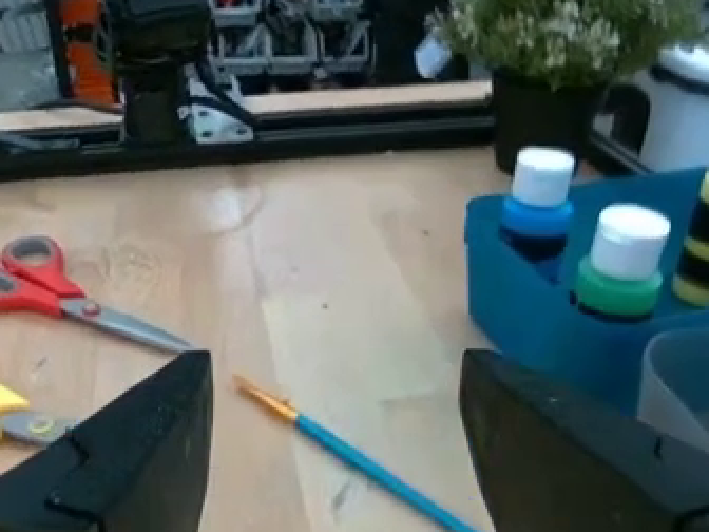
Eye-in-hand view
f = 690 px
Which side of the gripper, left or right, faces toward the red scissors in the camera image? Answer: Left.
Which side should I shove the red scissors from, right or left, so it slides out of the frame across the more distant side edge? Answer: Left.
